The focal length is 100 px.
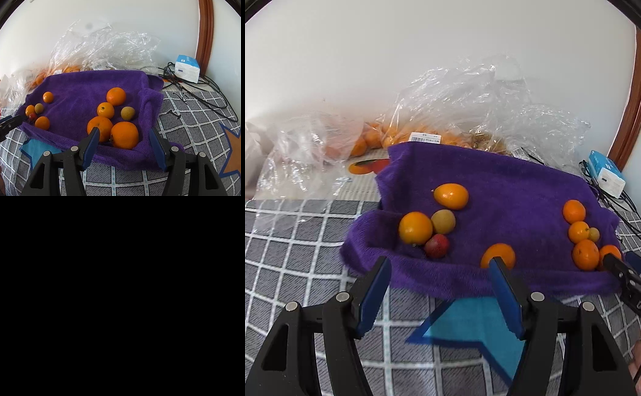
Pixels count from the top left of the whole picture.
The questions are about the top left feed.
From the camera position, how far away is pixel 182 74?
0.281 meters

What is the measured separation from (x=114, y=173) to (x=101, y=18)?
1.498ft

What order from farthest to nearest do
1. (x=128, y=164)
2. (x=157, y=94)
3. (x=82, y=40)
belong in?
1. (x=82, y=40)
2. (x=157, y=94)
3. (x=128, y=164)

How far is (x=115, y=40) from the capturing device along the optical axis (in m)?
0.296

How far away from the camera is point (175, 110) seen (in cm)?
17.9

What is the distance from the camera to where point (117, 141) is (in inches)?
4.50

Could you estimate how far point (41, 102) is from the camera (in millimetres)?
231

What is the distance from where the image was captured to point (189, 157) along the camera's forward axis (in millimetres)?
59

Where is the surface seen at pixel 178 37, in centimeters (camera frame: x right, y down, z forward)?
(25.3, -27.4, 33.0)

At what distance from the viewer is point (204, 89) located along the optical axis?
247 millimetres

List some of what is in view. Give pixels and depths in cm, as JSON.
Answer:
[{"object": "yellow-green fruit", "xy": [128, 113], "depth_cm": 16.5}, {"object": "purple towel", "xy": [83, 90], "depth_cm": 25.5}, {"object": "blue-and-white box", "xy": [187, 69], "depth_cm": 25.9}]

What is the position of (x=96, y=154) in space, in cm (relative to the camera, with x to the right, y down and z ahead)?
(-3.1, 7.0, 10.7)

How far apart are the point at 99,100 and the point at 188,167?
0.665 feet

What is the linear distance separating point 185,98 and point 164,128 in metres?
0.115

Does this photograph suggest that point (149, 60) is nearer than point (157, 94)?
No

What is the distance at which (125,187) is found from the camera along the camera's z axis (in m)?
0.090

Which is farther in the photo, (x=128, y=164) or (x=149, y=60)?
(x=149, y=60)

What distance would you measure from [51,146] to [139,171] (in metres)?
0.161
